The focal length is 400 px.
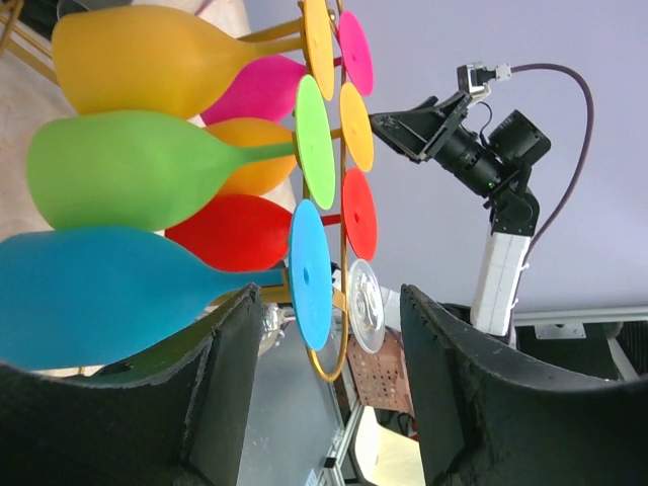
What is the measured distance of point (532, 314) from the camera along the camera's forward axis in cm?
93.6

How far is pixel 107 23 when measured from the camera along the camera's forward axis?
0.803ft

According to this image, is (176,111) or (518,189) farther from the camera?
(518,189)

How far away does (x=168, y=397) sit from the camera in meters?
0.066

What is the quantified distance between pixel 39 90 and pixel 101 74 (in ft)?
0.848

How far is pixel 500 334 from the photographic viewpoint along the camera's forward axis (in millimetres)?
626

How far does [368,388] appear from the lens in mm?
1174

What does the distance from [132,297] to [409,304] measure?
0.490 ft

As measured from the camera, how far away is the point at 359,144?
1.129 feet

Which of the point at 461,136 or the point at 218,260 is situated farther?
the point at 461,136

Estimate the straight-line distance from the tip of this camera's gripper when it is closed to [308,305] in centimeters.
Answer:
5.0

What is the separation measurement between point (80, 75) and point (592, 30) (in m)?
0.863

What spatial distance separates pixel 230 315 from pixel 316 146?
0.144 m

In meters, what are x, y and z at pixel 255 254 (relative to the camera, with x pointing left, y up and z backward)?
(0.062, -0.009, -0.335)

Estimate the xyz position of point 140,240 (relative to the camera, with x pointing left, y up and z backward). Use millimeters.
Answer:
(105, 2, -218)

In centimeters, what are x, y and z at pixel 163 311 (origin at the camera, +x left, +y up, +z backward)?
(8.8, -3.6, -21.0)

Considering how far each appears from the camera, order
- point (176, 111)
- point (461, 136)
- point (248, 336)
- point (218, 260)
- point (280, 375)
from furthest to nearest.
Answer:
point (280, 375)
point (461, 136)
point (218, 260)
point (176, 111)
point (248, 336)

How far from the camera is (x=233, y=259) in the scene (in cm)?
33.3

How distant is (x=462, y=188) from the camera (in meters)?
0.903

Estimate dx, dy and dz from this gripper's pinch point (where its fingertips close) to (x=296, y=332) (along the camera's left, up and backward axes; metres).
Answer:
(0.076, -0.182, -0.747)

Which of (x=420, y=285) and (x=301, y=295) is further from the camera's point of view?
(x=420, y=285)

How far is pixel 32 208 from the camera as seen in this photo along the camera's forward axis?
0.404 m

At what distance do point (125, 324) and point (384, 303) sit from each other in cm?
52.5

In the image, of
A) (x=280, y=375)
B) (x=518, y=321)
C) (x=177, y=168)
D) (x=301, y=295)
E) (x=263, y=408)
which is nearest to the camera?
(x=301, y=295)

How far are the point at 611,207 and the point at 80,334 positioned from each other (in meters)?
0.953

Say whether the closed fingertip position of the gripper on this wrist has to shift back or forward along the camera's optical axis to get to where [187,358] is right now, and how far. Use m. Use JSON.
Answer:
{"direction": "back", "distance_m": 0.068}

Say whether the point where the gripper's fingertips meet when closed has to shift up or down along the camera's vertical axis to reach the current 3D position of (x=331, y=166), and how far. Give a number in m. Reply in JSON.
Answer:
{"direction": "up", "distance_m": 0.068}
